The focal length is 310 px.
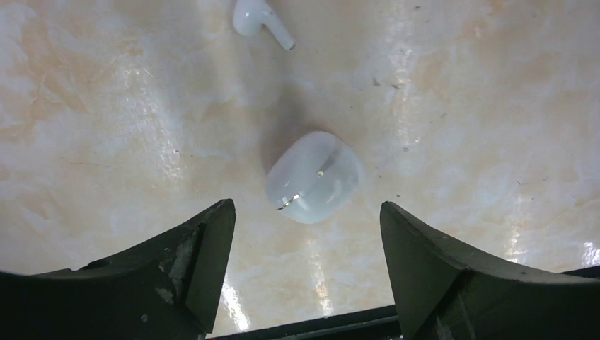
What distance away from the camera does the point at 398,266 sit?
0.389 feet

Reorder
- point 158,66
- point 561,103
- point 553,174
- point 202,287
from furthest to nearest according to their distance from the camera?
point 553,174 > point 561,103 > point 158,66 > point 202,287

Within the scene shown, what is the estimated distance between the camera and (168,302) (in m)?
0.081

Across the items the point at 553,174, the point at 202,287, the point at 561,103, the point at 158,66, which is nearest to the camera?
the point at 202,287

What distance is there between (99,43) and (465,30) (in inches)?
7.29

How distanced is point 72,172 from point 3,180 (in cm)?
3.9

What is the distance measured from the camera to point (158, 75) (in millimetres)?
156

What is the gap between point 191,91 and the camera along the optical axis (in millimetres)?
161

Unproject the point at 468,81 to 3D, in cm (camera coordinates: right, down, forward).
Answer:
(9.2, -5.0, 17.0)

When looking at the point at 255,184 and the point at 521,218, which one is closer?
the point at 255,184

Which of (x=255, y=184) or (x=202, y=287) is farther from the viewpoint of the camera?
(x=255, y=184)

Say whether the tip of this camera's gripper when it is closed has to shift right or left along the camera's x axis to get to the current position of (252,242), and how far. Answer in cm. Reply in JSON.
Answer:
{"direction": "left", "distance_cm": 3.6}

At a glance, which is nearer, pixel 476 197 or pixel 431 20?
pixel 431 20

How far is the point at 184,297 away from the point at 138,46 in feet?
0.408

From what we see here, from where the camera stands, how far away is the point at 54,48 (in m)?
0.147

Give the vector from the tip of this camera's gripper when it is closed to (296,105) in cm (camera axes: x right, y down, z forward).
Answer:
(-0.5, -5.5, 2.0)

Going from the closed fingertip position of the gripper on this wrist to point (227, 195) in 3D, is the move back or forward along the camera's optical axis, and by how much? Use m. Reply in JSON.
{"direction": "forward", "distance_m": 0.041}

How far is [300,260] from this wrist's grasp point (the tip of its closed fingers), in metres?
0.082

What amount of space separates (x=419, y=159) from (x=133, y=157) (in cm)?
17.1

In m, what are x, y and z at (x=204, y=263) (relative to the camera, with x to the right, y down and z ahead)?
(-0.036, 0.033, 0.108)

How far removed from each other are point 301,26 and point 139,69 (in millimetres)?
85

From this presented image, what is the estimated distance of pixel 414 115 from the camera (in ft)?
0.580

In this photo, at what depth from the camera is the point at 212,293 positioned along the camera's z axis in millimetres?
119

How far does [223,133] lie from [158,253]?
9.9cm

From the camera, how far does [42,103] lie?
0.158 m

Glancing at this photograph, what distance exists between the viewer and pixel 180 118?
16.7cm

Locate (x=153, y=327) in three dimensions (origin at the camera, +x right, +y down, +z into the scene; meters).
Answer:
(-0.037, 0.039, 0.074)
